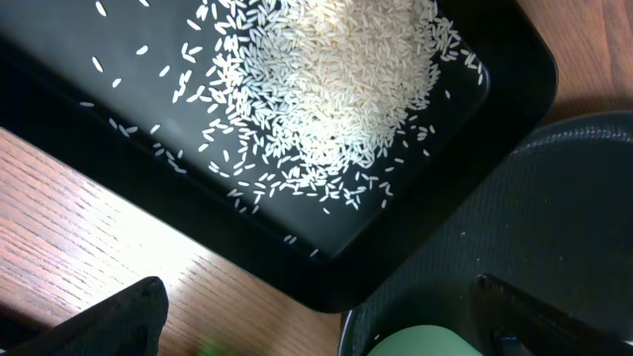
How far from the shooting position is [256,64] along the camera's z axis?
0.173 meters

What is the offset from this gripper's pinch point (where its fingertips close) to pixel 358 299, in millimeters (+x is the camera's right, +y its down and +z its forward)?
(25, 41, 103)

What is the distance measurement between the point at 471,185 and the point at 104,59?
20.8 centimetres

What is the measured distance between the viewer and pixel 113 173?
6.03 inches

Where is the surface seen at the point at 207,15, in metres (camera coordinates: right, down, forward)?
(-0.056, -0.082, 0.160)

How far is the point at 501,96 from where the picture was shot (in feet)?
0.641

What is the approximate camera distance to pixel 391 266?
0.646 ft

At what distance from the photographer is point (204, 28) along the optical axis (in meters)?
0.162

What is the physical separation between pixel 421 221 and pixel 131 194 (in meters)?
0.161

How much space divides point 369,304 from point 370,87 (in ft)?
0.524

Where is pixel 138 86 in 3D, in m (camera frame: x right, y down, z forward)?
(-0.094, -0.048, 0.166)

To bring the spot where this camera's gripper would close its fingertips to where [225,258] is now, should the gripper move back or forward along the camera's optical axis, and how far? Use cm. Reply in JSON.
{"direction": "forward", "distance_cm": 7.3}

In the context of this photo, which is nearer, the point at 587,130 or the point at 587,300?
the point at 587,130

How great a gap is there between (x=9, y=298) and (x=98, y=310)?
0.634 ft

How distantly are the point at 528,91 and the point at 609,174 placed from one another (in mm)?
132

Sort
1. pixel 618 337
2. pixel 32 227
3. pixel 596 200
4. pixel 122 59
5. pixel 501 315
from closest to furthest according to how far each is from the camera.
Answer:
pixel 501 315 → pixel 122 59 → pixel 32 227 → pixel 596 200 → pixel 618 337

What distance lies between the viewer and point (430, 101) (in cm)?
19.8

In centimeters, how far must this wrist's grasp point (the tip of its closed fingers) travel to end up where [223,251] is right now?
9.0

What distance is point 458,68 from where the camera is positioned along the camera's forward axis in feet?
0.637

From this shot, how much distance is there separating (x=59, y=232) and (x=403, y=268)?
0.734 ft

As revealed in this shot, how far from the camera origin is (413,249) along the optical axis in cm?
19.2

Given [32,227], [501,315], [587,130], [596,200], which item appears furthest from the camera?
[596,200]

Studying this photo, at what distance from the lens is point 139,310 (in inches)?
3.19

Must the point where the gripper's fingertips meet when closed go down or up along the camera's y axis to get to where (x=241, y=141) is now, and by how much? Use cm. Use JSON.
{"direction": "up", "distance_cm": 5.5}

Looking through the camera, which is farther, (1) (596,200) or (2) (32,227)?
(1) (596,200)

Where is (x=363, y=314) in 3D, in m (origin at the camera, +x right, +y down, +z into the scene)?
(0.034, 0.105, 0.247)

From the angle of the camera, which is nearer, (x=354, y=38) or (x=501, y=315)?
(x=501, y=315)
